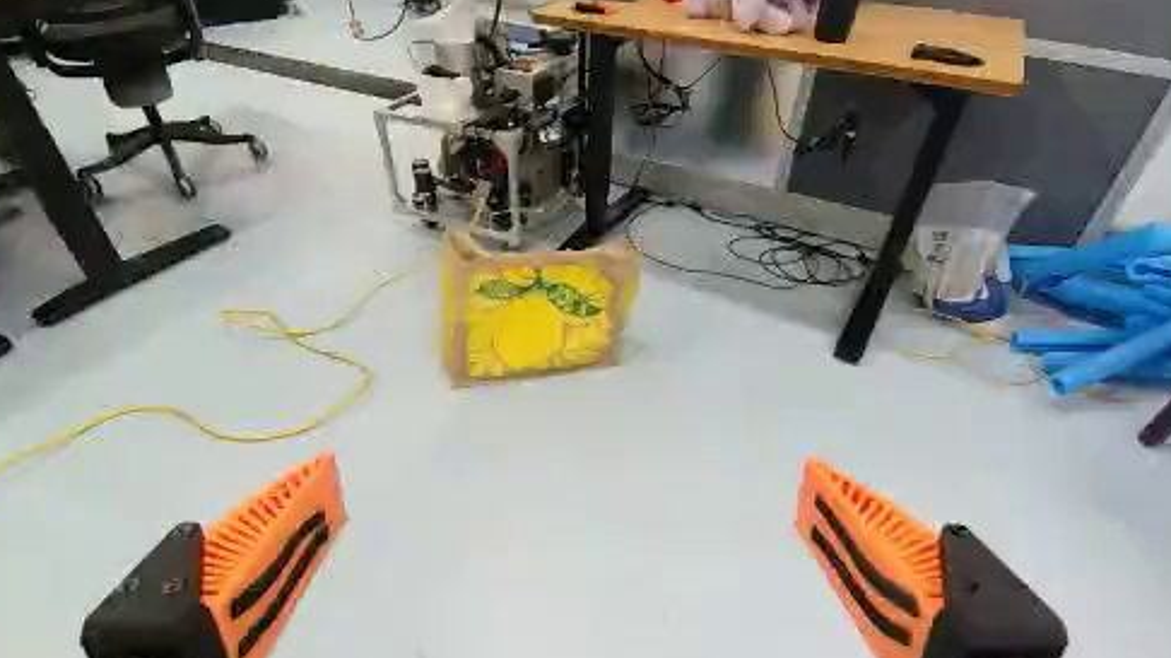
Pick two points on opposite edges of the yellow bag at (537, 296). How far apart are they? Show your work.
Physical size ≈ 29.6 cm
Edge pixels: (534, 374), (540, 251)
Apparent size = √((540 − 534)² + (374 − 251)²) = 123 px
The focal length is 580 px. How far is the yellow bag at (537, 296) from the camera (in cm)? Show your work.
Depth = focal length × physical size / apparent size = 580 × 29.6 / 123 = 139.6 cm
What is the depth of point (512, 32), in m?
1.813
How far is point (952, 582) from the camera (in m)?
0.125
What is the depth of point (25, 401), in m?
1.363
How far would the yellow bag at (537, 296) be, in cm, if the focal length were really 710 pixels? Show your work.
Depth = focal length × physical size / apparent size = 710 × 29.6 / 123 = 170.9 cm
